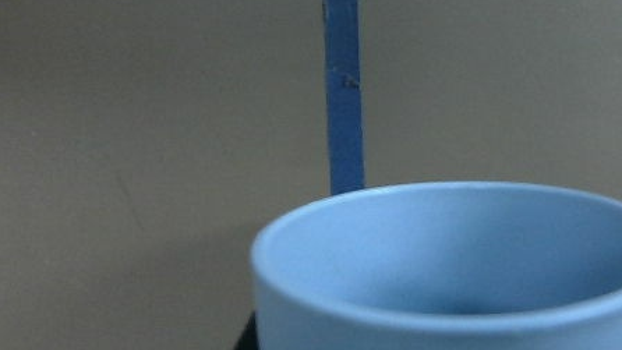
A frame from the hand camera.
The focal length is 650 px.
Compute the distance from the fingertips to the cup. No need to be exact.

about 0.01 m

